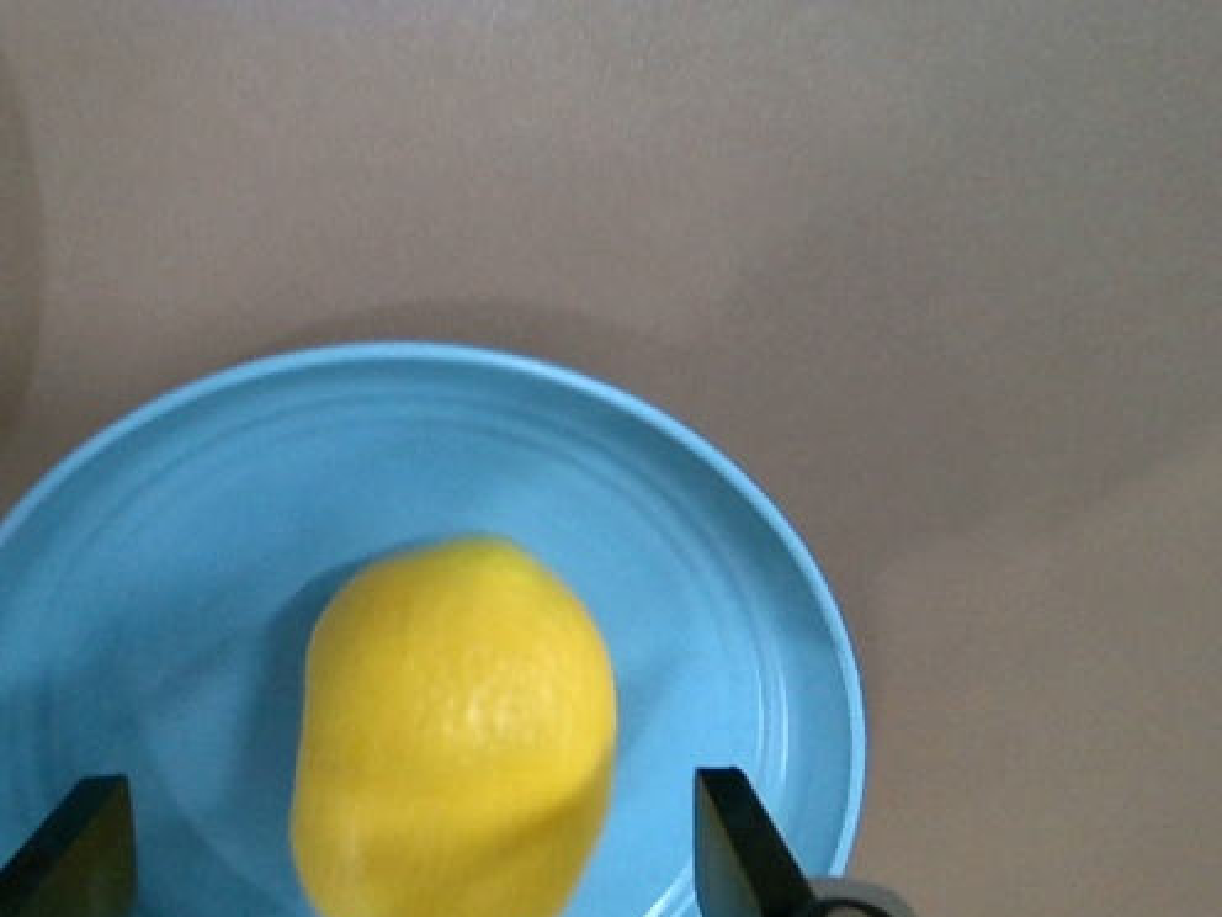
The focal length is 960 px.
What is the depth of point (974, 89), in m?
0.196
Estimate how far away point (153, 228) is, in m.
0.197
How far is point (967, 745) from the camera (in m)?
0.240
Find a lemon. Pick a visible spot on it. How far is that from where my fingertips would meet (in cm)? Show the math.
Where the fingertips would meet: pixel (416, 785), depth ≈ 16.4 cm
Lemon: pixel (459, 691), depth ≈ 17.6 cm
Ahead = object depth − fingertip depth = 17.6 − 16.4 = 1.2 cm
Right of the fingertips ≈ 0.7 cm
Down from the fingertips ≈ -1.3 cm
Total distance = √(ahead² + right² + down²) = √(1.2² + 0.7² + (-1.3)²) = 1.9 cm
